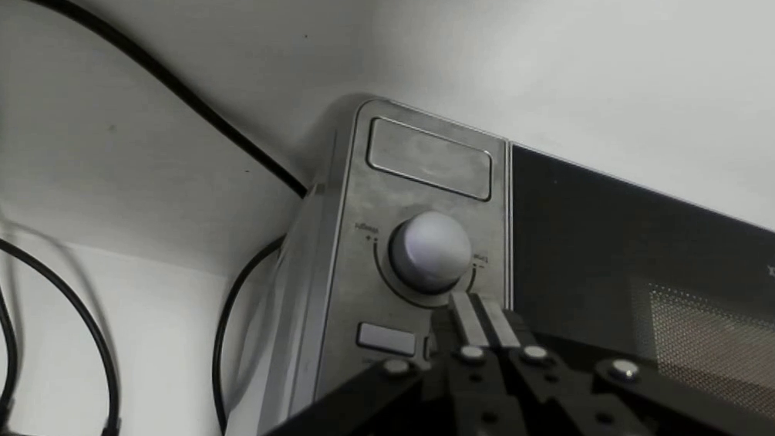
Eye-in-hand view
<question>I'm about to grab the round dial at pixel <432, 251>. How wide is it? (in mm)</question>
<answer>Around 33 millimeters across.</answer>
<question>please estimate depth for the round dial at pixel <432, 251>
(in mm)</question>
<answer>Approximately 203 millimeters.</answer>
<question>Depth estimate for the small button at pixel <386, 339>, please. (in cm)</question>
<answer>That's 19.4 centimeters.</answer>
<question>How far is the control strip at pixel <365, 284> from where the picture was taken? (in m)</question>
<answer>Somewhere near 0.201 meters.</answer>
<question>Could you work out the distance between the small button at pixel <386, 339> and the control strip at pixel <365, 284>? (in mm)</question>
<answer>Around 22 millimeters.</answer>
